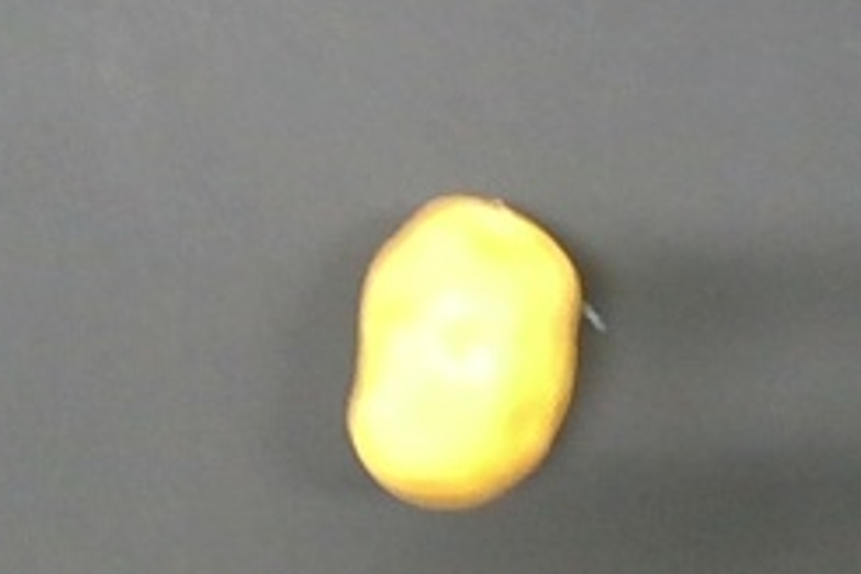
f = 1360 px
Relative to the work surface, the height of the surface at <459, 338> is 51 millimeters.
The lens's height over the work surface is 436 millimeters.
